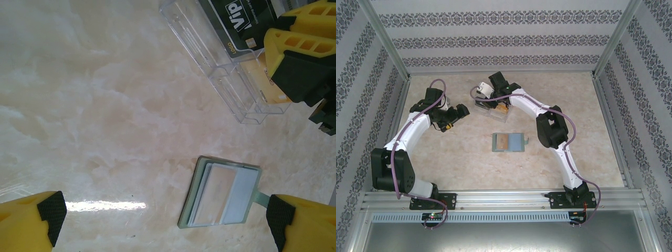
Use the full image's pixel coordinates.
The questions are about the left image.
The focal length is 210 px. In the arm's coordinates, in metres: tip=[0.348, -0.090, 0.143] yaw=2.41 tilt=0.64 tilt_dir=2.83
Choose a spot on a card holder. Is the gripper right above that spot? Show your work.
Card holder: at (190, 195)
Going straight down, the gripper lands at: (89, 139)
Error right in the picture ≈ 0.124 m
Error up in the picture ≈ -0.096 m
Picture right, in the arm's axes = (cos(yaw), sin(yaw)) = (cos(2.41), sin(2.41)) = (-0.744, 0.668)
Picture up, in the arm's axes = (-sin(yaw), cos(yaw)) = (-0.668, -0.744)
Move = error right × picture right + error up × picture up = 0.124 × (-0.744, 0.668) + (-0.096) × (-0.668, -0.744) = (-0.028, 0.154) m
Target = tip + move = (0.348, -0.090) + (-0.028, 0.154) = (0.320, 0.064) m
Distance to move = √((-0.028)² + 0.154²) = 0.157 m
Lined up (within 0.02 m)? 0.157 ≥ 0.02, so no
